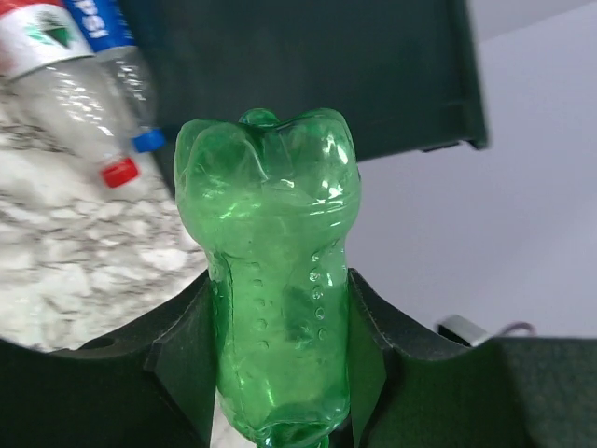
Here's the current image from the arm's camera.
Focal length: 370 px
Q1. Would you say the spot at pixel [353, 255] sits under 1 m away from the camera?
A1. Yes

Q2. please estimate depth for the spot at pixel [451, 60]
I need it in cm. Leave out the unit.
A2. 29.2

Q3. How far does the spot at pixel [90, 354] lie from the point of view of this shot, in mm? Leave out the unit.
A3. 62

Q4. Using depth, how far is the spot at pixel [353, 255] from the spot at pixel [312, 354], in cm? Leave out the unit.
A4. 71.5

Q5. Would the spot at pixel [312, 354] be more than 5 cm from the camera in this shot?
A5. Yes

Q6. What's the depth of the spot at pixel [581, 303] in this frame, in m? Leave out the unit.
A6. 0.654

